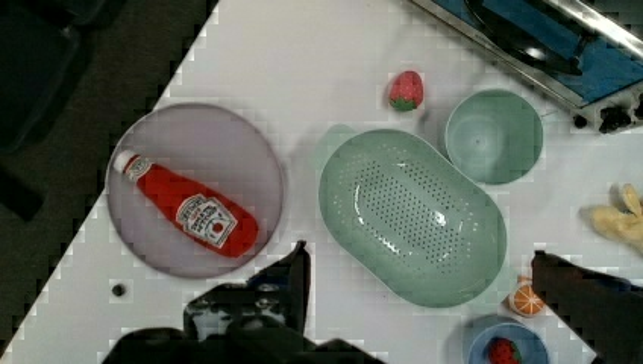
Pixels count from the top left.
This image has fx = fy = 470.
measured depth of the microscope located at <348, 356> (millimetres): Not in the image
point <390, 43> observed depth (millimetres): 527
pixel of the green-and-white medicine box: No green-and-white medicine box in view
